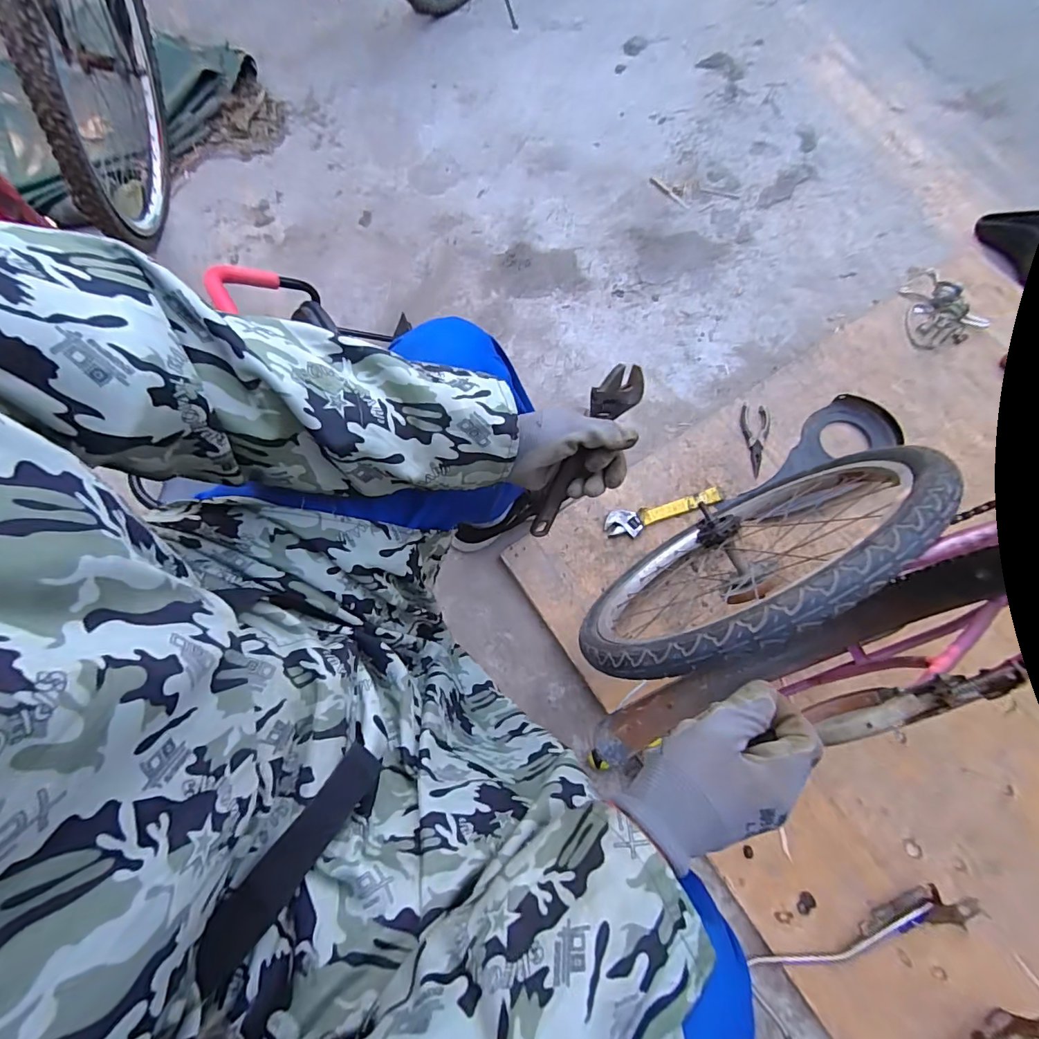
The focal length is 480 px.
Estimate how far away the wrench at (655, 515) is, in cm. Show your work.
Edges: (602, 528), (721, 500)
Physical size across the line of sight ~ 22.9 cm
Size in the image = sqrt((721 - 602)**2 + (528 - 500)**2) = 122 px
Depth = focal length * physical size / size in the image = 480 * 22.9 / 122 = 90.1 cm
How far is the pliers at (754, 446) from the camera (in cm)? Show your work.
Edges: (762, 405), (753, 477)
Physical size across the line of sight ~ 14.4 cm
Size in the image = sqrt((762 - 753)**2 + (477 - 405)**2) = 73 px
Depth = focal length * physical size / size in the image = 480 * 14.4 / 73 = 94.7 cm
